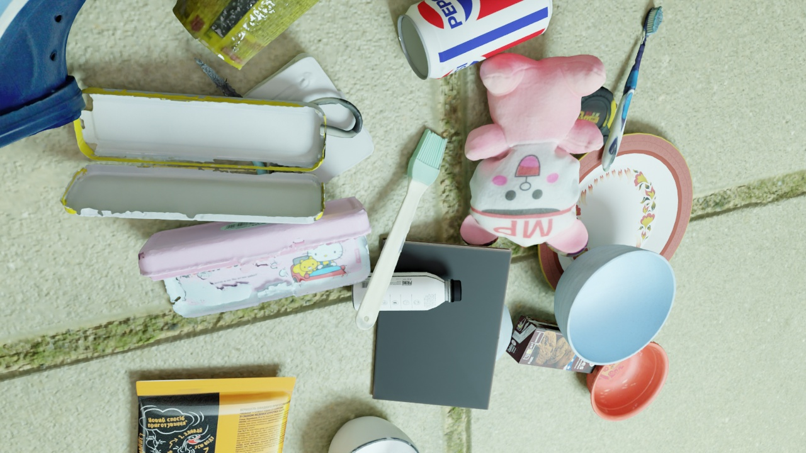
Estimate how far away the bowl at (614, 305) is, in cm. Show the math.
Edge pixels: (554, 303), (673, 303)
Actual size across the view ~ 14.3 cm
Size in the image = 673 - 554 = 119 px
Focal length ~ 580 px
Distance from the camera = focal length * actual size / size in the image = 580 * 14.3 / 119 = 69.7 cm
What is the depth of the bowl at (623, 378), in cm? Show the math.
Edge pixels: (590, 402), (668, 367)
Actual size across the view ~ 12.0 cm
Size in the image = sqrt((668 - 590)**2 + (402 - 367)**2) = 85 px
Distance from the camera = focal length * actual size / size in the image = 580 * 12.0 / 85 = 81.9 cm
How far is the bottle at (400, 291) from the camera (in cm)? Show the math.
Edge pixels: (352, 291), (462, 289)
Actual size across the view ~ 11.8 cm
Size in the image = sqrt((462 - 352)**2 + (291 - 289)**2) = 110 px
Distance from the camera = focal length * actual size / size in the image = 580 * 11.8 / 110 = 62.2 cm
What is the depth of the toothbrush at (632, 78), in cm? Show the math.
Edge pixels: (657, 7), (603, 170)
Actual size across the view ~ 19.3 cm
Size in the image = sqrt((657 - 603)**2 + (170 - 7)**2) = 172 px
Distance from the camera = focal length * actual size / size in the image = 580 * 19.3 / 172 = 65.1 cm
